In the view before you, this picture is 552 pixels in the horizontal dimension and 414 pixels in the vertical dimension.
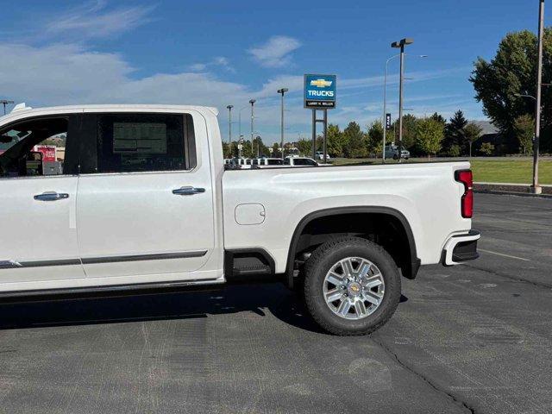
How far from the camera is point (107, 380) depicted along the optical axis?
157 inches

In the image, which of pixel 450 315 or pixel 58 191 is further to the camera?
pixel 450 315

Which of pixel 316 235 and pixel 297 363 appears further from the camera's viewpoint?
pixel 316 235

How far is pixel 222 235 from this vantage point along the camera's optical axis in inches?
183

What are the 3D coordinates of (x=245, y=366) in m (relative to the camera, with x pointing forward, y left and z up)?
(4.25, 0.24, -1.26)

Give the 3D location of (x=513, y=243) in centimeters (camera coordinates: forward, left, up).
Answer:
(1047, -460, -71)

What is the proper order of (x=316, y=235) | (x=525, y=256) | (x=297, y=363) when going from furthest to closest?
(x=525, y=256)
(x=316, y=235)
(x=297, y=363)

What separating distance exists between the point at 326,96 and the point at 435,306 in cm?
4194

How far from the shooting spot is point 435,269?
26.4ft

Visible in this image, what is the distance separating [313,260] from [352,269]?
1.21 feet

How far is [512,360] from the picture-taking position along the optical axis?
4359mm

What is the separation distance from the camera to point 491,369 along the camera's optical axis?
165 inches

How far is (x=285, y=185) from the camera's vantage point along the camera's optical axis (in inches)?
186

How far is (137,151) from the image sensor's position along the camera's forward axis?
4.70 m

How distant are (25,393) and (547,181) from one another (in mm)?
34289

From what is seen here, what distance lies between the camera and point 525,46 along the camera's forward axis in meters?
73.1

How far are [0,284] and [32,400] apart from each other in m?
1.16

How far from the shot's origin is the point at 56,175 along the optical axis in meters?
4.48

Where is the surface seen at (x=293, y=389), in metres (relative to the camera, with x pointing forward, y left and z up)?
(3.84, -0.13, -1.30)

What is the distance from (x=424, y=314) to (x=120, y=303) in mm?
3375

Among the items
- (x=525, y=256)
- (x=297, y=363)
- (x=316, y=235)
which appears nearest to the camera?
(x=297, y=363)

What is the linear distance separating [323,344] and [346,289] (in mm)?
533

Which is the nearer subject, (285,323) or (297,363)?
(297,363)
